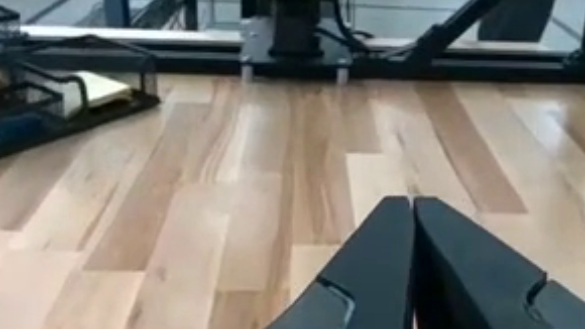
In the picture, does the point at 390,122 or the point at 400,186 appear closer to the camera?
the point at 400,186

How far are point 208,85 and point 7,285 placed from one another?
36.3 cm

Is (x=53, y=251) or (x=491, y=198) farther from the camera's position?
(x=491, y=198)

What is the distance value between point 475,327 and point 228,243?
1.242 feet

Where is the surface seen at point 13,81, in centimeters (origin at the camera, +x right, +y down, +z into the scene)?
(-24.5, -7.5, 60.2)

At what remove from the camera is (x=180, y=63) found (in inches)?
29.98

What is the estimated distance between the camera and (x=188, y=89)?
0.714 metres

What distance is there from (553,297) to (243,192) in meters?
0.443

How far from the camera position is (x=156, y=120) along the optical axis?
634 mm

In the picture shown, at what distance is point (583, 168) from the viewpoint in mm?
549

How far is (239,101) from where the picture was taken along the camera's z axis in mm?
685

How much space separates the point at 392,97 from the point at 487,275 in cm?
63.8

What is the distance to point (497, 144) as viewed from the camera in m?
0.597

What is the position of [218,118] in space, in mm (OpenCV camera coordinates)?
(-70, -46, 643)

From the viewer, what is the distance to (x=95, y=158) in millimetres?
554

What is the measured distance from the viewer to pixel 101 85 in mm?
659

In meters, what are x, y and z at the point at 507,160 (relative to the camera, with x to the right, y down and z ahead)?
(0.191, -0.004, 0.565)

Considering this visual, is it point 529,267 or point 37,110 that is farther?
point 37,110

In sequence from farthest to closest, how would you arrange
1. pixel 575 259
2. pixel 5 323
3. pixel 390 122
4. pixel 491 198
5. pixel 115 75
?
1. pixel 115 75
2. pixel 390 122
3. pixel 491 198
4. pixel 575 259
5. pixel 5 323

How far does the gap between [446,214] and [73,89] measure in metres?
0.549

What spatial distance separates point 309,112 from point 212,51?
195 millimetres

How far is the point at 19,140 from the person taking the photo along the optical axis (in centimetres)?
56.2

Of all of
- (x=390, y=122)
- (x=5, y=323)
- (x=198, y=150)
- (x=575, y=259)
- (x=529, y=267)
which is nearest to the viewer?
(x=529, y=267)
